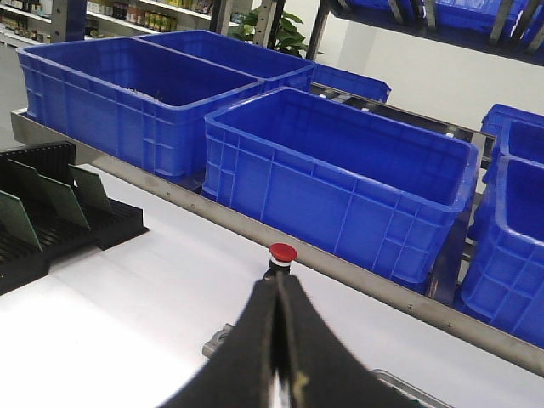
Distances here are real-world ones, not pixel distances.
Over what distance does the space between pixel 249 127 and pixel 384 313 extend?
43.9 centimetres

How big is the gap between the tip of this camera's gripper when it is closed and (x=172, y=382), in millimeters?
359

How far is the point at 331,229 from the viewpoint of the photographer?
66.7 cm

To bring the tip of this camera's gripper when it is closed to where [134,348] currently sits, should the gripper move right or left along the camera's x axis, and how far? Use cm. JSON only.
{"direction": "left", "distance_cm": 14.7}

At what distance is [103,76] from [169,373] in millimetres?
866

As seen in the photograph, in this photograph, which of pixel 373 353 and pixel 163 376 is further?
pixel 373 353

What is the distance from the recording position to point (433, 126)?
4.885ft

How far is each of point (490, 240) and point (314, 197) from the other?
0.822ft

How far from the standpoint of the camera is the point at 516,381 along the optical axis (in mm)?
547

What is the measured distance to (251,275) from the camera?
0.631 metres

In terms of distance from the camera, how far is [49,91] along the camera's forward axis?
2.804ft

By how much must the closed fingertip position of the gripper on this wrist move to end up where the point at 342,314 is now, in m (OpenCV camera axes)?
(0.101, 0.139, 0.477)

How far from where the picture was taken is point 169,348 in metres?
0.463

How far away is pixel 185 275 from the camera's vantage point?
59.2cm

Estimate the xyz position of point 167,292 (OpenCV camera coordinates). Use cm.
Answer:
(-13.4, 12.8, 54.8)

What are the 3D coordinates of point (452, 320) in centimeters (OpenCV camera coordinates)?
(26.6, 18.2, 61.3)

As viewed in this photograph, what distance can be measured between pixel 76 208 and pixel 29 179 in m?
0.103

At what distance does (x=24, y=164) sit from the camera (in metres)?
0.589

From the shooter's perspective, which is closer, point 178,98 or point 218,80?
point 218,80

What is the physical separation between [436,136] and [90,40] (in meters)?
0.819

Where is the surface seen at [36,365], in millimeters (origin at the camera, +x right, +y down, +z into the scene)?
(-223, 164, 405)

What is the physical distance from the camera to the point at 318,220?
26.44 inches

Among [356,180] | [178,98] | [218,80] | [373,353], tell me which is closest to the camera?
[373,353]

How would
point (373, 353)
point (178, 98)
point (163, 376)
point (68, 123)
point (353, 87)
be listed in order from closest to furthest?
1. point (163, 376)
2. point (373, 353)
3. point (68, 123)
4. point (178, 98)
5. point (353, 87)

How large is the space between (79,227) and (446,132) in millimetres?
1262

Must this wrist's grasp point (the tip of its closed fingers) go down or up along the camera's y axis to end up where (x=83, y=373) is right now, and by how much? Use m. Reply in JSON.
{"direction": "down", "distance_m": 0.142}

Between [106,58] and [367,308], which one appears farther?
[106,58]
